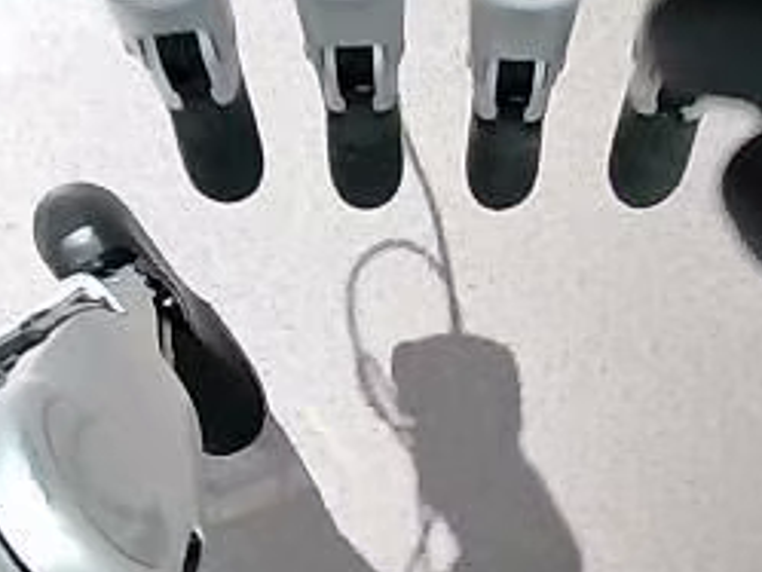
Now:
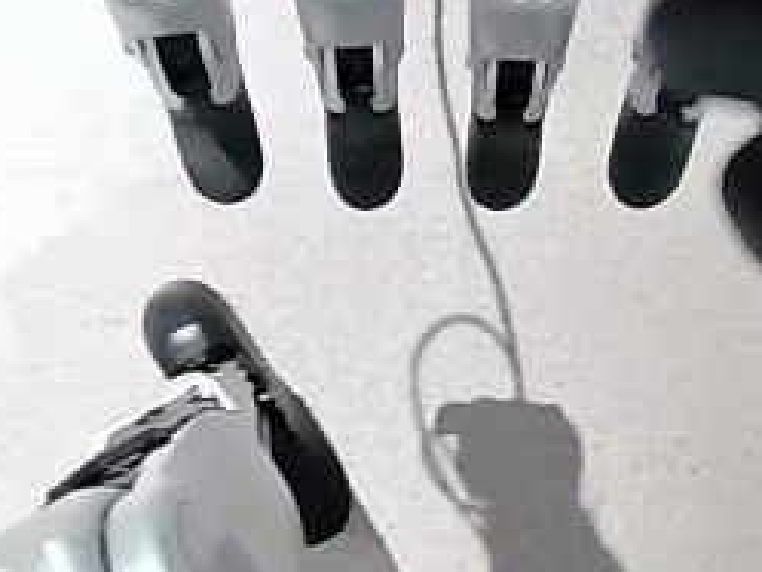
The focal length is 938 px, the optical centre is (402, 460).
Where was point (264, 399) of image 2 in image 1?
[166, 304]
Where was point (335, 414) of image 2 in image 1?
[248, 324]
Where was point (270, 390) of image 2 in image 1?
[173, 295]
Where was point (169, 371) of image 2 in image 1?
[61, 275]
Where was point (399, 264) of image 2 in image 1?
[301, 164]
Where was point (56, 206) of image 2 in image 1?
out of view
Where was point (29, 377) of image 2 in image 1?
out of view
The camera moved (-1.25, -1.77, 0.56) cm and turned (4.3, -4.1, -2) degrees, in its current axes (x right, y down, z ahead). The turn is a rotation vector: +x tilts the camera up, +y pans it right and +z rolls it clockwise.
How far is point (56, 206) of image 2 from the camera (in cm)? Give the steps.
Same point in image 1: out of view, so can't triangulate
Estimated depth ≈ 59.6 cm
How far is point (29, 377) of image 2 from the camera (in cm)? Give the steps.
Same point in image 1: out of view, so can't triangulate
Estimated depth ≈ 61.5 cm
